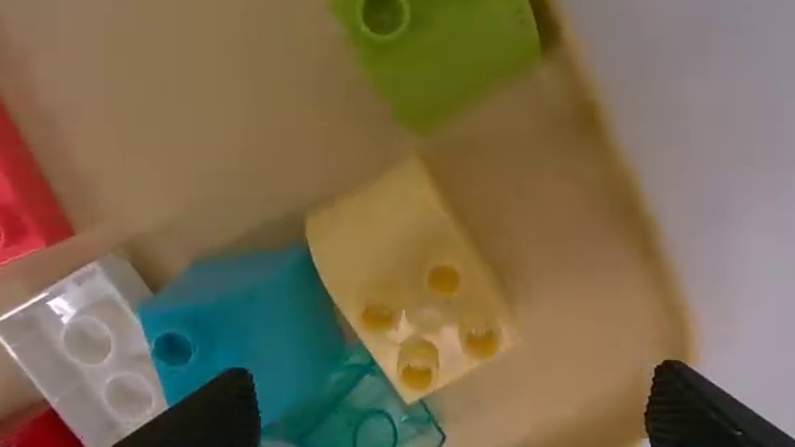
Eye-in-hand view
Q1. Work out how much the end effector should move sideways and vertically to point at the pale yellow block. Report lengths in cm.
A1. left: 1.4; up: 0.6

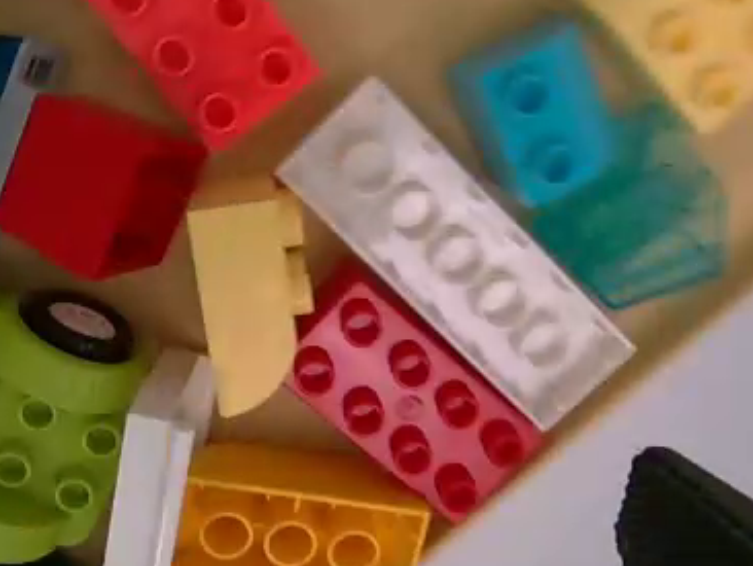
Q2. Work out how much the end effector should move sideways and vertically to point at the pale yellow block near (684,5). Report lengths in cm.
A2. right: 9.0; up: 3.4

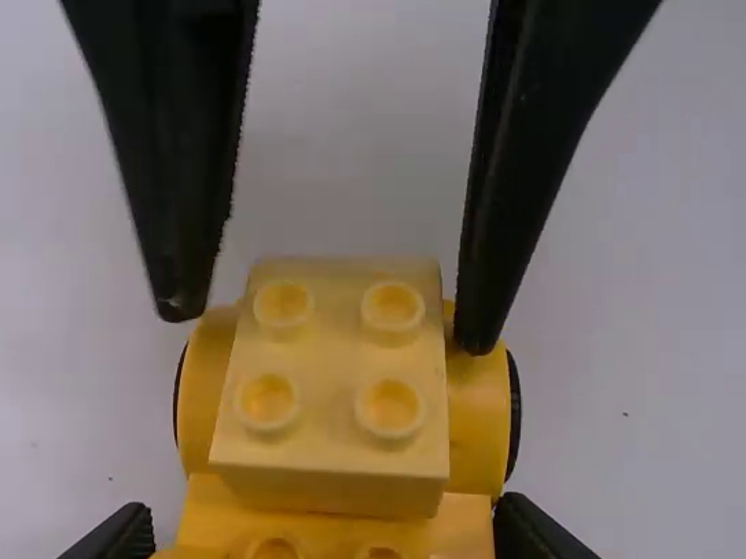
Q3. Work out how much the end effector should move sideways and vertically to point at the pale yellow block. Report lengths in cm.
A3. right: 0.1; up: 3.5

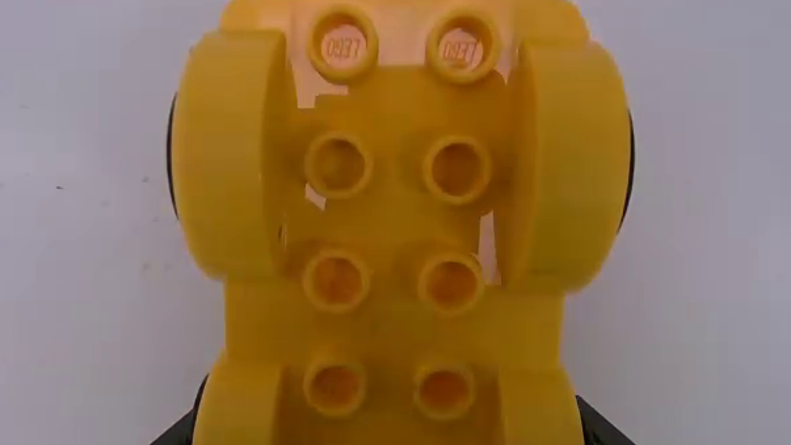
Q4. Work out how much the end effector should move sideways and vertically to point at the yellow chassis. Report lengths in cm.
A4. right: 0.2; up: 4.2

